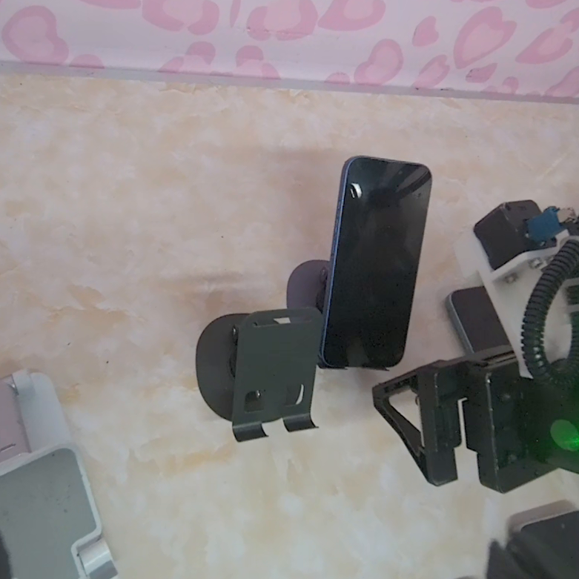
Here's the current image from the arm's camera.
1. Compared to the black stand at (x=255, y=358), does the phone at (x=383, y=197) lie to the left or the right in this wrist-camera image?
Right.
2. quick one: in the image, would the phone go down or up to get to the black stand at (x=255, y=358)?
Down.
